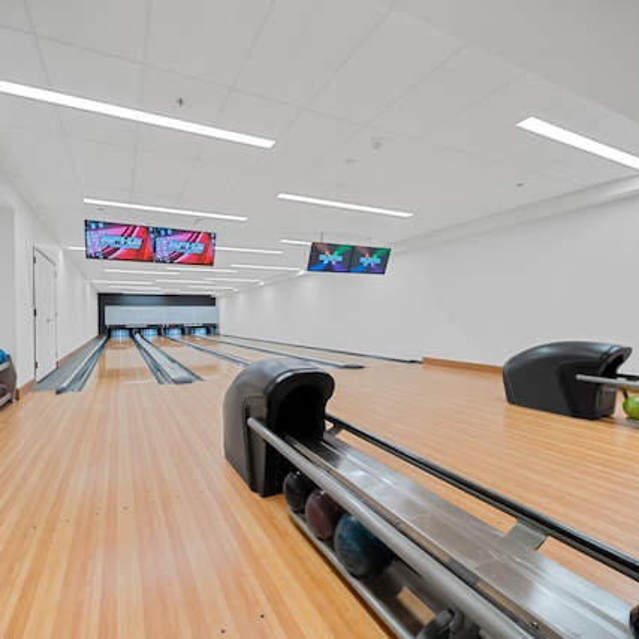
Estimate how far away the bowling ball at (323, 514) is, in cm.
153.6
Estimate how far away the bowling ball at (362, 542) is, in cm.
133.9
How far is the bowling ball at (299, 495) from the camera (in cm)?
174.6
